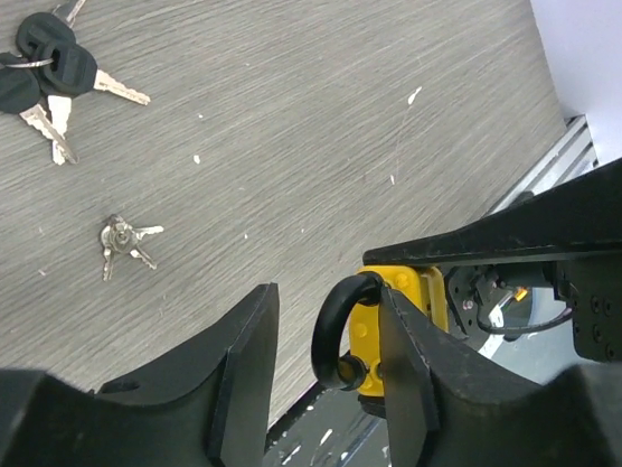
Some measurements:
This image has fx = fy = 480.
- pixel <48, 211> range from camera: 0.271 m.
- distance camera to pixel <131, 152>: 0.299 m.
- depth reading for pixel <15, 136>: 0.262 m.
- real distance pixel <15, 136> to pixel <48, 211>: 0.042 m.
